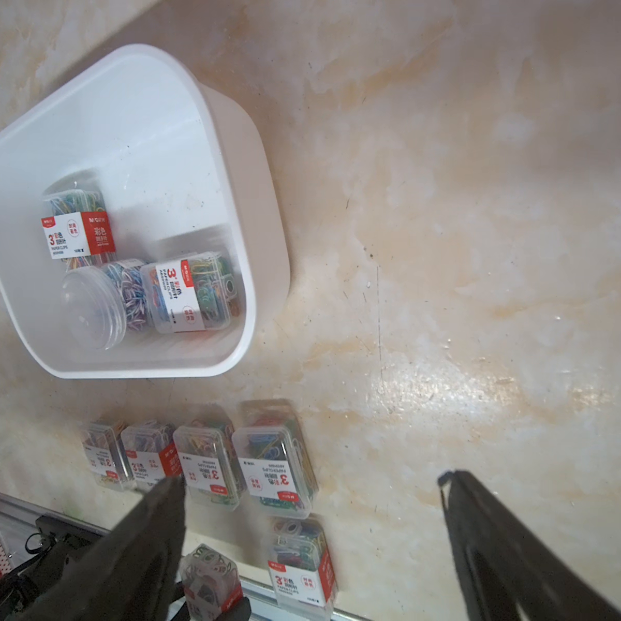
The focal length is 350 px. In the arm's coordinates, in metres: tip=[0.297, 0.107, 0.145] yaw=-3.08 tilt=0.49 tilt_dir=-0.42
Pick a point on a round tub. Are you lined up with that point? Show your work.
Round tub: at (96, 308)
Spot straight below the gripper: (408, 340)
Offset right in the picture ≈ -0.213 m
Offset up in the picture ≈ 0.009 m
Picture right, in the arm's axes = (cos(yaw), sin(yaw)) = (cos(-3.08), sin(-3.08)) = (-0.998, -0.062)
Picture up, in the arm's axes = (-sin(yaw), cos(yaw)) = (0.062, -0.998)
Move = offset right × picture right + offset up × picture up = -0.213 × (-0.998, -0.062) + 0.009 × (0.062, -0.998) = (0.213, 0.004) m
New position = tip + move = (0.297, 0.107) + (0.213, 0.004) = (0.510, 0.111) m
Distance to move = √(0.213² + 0.004²) = 0.213 m
Lined up (within 0.02 m)? 0.213 ≥ 0.02, so no
